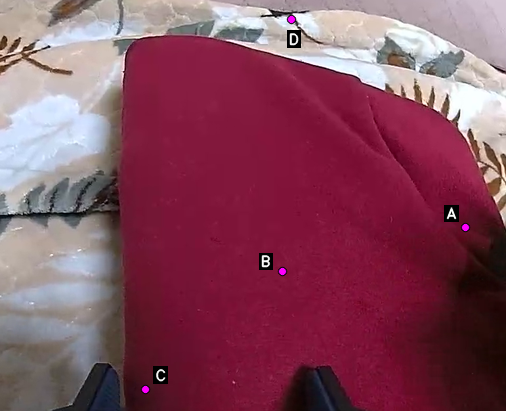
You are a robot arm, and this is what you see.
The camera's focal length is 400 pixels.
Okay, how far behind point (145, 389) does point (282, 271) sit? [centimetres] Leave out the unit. 2.8
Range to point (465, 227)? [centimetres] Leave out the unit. 17.6
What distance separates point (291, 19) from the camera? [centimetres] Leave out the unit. 37.3
